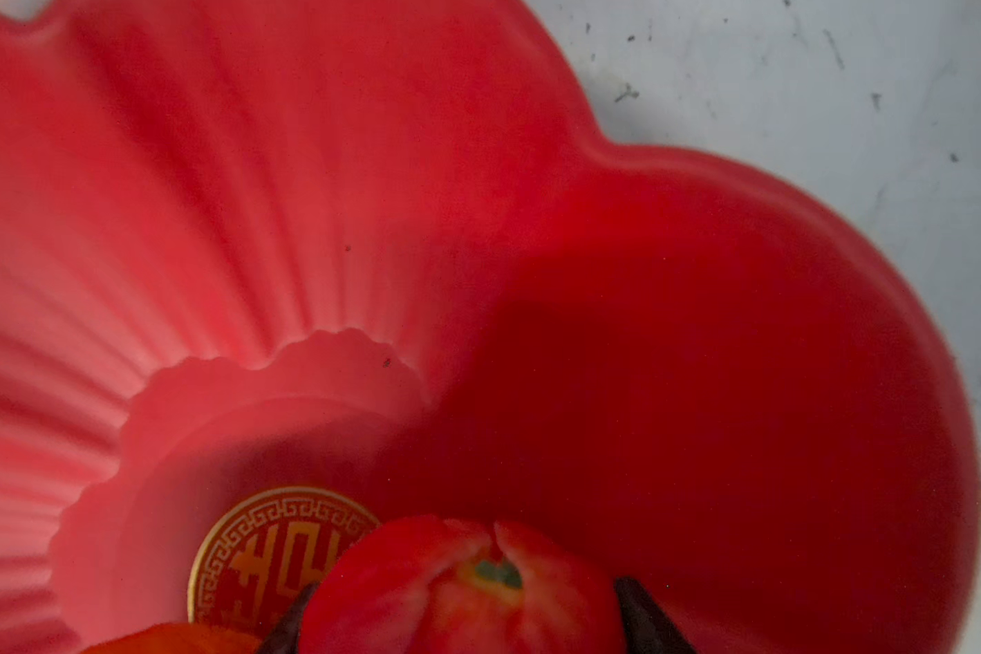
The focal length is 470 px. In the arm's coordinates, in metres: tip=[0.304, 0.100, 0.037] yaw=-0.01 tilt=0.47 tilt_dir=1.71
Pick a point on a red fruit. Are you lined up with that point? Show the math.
Red fruit: at (435, 622)
Spot straight below the gripper: (465, 542)
Offset right in the image ≈ -0.001 m
Offset up in the image ≈ 0.011 m (measured in the arm's xy plane; from this camera angle, the point appears below the landing spot)
Image right, in the arm's axes = (cos(yaw), sin(yaw)) = (cos(-0.01), sin(-0.01)) = (1.000, -0.010)
Image up, in the arm's axes = (-sin(yaw), cos(yaw)) = (0.010, 1.000)
Move = offset right × image right + offset up × image up = -0.001 × (1.000, -0.010) + 0.011 × (0.010, 1.000) = (-0.001, 0.011) m
Target = tip + move = (0.304, 0.100) + (-0.001, 0.011) = (0.303, 0.111) m
Distance to move = √((-0.001)² + 0.011²) = 0.011 m
Lined up (within 0.02 m)? 0.011 < 0.02, so yes
